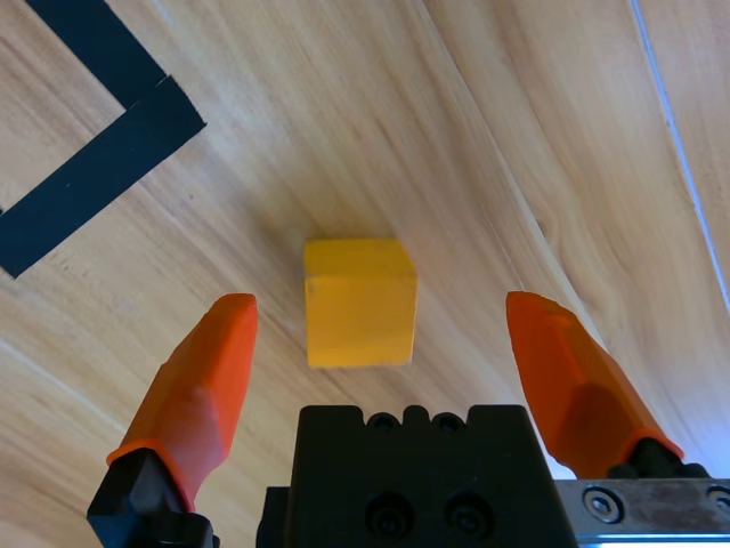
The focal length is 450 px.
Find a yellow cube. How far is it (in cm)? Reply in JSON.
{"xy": [359, 301], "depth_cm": 15.8}
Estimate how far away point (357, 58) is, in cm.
16.1
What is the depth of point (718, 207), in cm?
20.7
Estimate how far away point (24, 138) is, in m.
0.158
